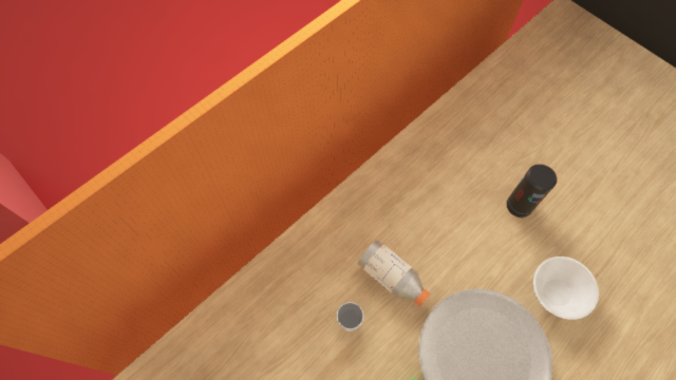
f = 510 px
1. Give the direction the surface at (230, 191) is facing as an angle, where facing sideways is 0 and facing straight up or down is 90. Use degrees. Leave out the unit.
0
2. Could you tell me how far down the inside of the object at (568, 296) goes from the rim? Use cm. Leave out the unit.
4
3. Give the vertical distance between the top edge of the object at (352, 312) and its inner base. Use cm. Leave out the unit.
4
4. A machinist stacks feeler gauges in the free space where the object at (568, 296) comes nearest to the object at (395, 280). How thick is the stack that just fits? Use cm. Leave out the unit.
18
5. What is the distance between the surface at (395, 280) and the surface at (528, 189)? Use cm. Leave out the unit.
29
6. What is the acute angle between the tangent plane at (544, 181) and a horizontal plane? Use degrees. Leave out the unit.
1
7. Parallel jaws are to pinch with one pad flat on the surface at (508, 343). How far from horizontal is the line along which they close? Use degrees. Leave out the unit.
90
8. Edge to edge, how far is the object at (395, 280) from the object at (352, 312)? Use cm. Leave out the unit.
6
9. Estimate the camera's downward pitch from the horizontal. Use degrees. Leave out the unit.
65
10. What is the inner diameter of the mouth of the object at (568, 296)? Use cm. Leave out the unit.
11
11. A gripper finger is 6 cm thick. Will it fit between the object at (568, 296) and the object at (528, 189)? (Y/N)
Y
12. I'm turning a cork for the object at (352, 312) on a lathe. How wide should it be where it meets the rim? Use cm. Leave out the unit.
4
